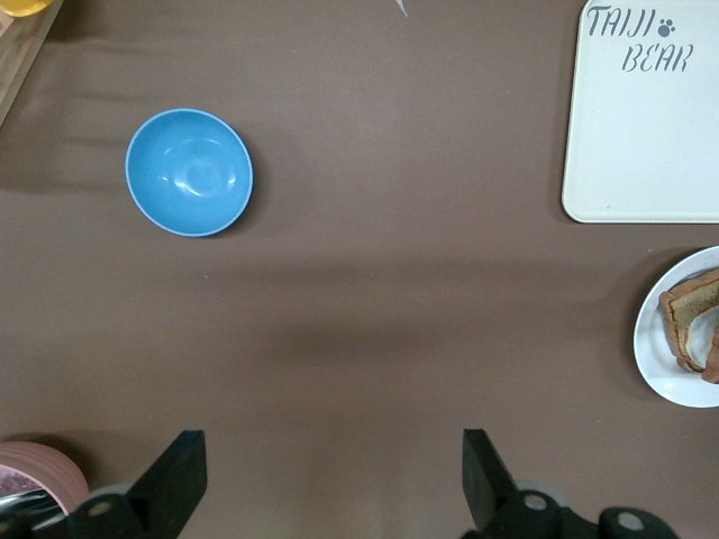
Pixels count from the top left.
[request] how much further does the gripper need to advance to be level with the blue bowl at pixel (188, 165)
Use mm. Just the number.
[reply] 350
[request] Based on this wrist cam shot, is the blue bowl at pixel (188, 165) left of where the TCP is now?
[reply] yes
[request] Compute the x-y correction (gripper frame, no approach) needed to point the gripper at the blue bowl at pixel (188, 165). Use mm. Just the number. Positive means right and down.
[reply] (-192, -157)
